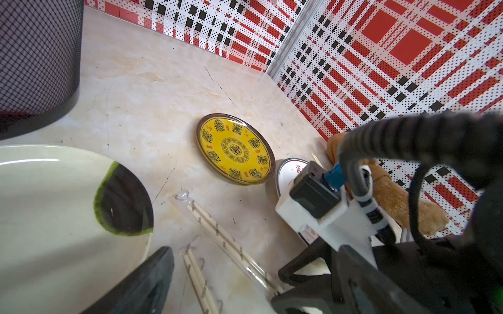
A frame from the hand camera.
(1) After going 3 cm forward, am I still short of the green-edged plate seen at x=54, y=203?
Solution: yep
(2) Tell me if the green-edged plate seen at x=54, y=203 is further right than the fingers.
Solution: nope
